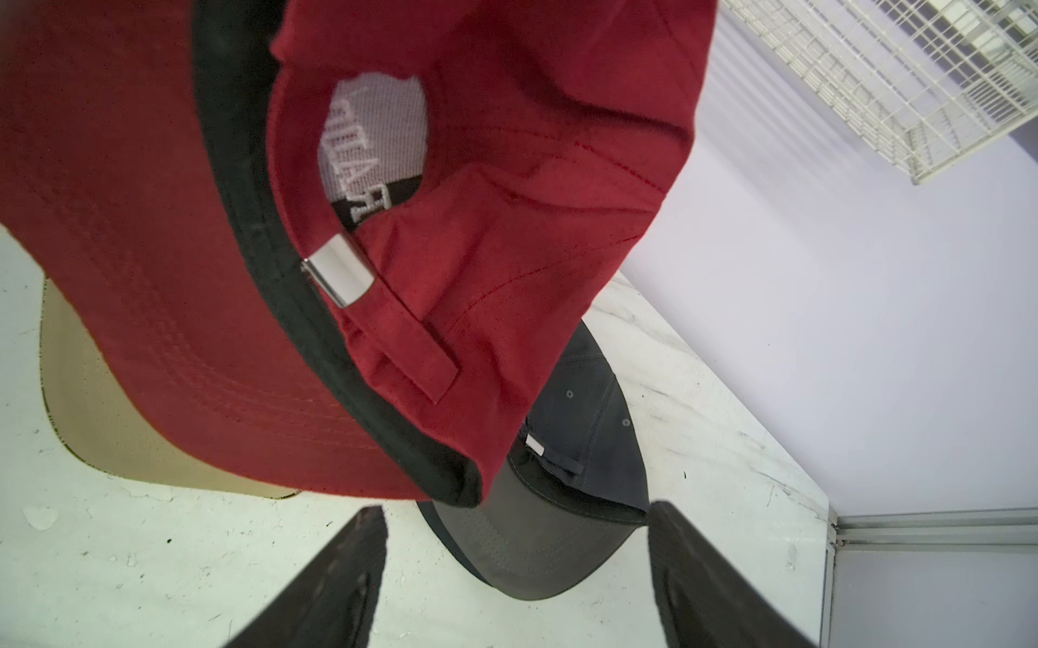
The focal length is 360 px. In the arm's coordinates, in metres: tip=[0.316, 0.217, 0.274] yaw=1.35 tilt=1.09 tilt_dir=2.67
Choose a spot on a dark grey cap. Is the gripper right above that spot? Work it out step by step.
Dark grey cap: pixel (560, 539)
Spot straight below the gripper: (375, 550)
Offset right in the picture ≈ 0.138 m
Offset up in the picture ≈ 0.009 m
Picture right, in the arm's axes = (cos(yaw), sin(yaw)) = (cos(1.35), sin(1.35)) = (0.219, 0.976)
Picture up, in the arm's axes = (-sin(yaw), cos(yaw)) = (-0.976, 0.219)
Move = offset right × picture right + offset up × picture up = 0.138 × (0.219, 0.976) + 0.009 × (-0.976, 0.219) = (0.021, 0.137) m
Goal = tip + move = (0.316, 0.217) + (0.021, 0.137) = (0.337, 0.354) m
Length of the move = √(0.021² + 0.137²) = 0.139 m
Lined up (within 0.02 m)? 0.139 ≥ 0.02, so no
